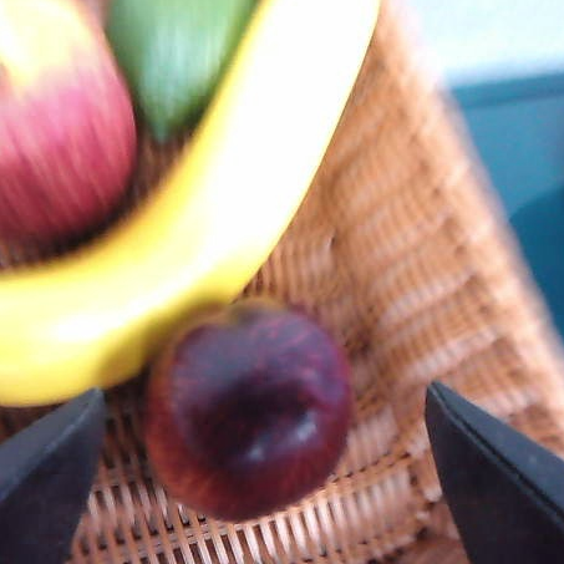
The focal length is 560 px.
How much is the width of the plum? Reply in plain English. Edge to edge, the plum spans 57 mm.
I'm trying to tell which is farther from the camera, the tray or the banana. Reply in plain English. Of the tray and the banana, the more remote from the camera is the tray.
Work out which of the plum and the green fruit is closer to the camera. Reply in plain English. For the plum versus the green fruit, closer to the camera is the plum.
What is the depth value of the apple? Reply in plain English. In this image, the depth of the apple is roughly 160 mm.
